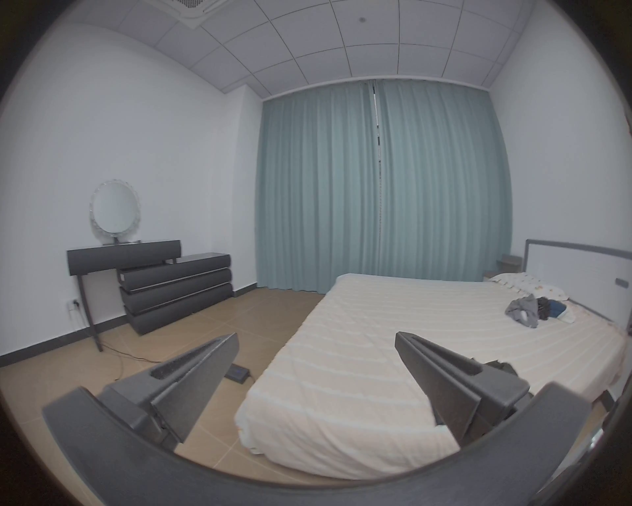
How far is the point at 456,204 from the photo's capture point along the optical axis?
4.821 feet

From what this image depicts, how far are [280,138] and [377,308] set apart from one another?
2396 mm

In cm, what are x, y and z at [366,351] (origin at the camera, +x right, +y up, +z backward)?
(17.1, -33.2, -51.5)

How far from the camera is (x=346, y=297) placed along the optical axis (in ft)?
3.394

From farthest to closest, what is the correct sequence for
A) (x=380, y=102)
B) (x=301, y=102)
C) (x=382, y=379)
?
(x=301, y=102)
(x=380, y=102)
(x=382, y=379)

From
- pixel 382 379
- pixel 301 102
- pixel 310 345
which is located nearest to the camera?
pixel 382 379

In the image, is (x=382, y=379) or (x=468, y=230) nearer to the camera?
(x=382, y=379)

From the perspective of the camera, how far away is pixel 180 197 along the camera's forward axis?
154.3 centimetres

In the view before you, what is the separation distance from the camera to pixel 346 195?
185.7 cm

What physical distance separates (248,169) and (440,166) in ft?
7.750

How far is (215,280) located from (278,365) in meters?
1.675

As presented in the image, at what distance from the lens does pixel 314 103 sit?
186.0cm

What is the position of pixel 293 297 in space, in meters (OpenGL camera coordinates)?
(-0.278, -0.550, -2.086)

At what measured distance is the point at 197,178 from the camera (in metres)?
1.701

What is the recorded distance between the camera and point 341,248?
193.0 centimetres

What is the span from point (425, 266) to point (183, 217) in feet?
8.978

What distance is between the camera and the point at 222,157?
1.861 metres

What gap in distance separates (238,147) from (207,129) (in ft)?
1.667

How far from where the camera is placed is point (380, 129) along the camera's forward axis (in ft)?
5.363

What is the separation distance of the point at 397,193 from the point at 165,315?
256.3 centimetres

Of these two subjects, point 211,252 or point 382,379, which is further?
point 211,252

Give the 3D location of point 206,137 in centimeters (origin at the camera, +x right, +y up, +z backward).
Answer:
(-138.7, 147.3, -168.7)
